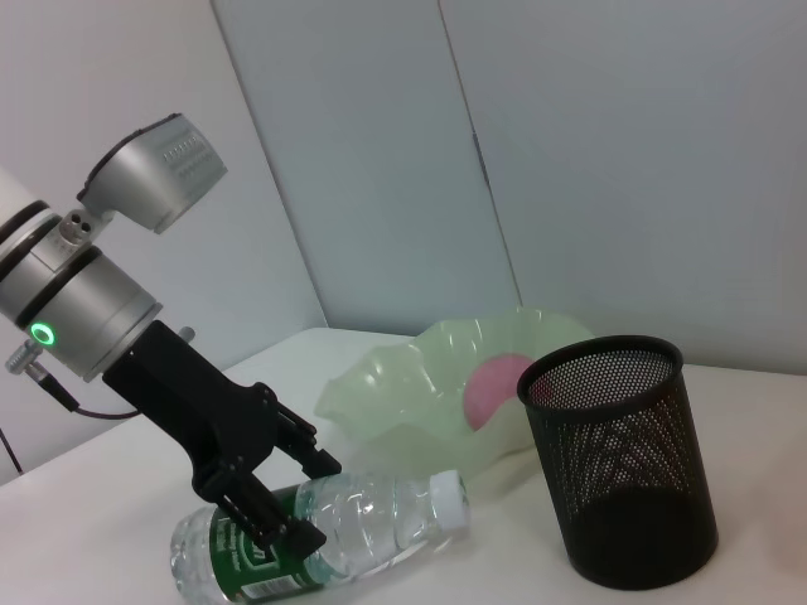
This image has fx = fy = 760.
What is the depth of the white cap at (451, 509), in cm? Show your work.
Physical size ≈ 3.3 cm
Edges: (443, 473), (456, 530)
Size in pixels = √((456 - 443)² + (530 - 473)²) = 58 px
Depth = focal length · physical size / size in pixels = 760 · 3.3 / 58 = 43.2 cm
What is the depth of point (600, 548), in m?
0.381
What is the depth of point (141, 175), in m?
0.370
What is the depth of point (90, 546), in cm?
60.6
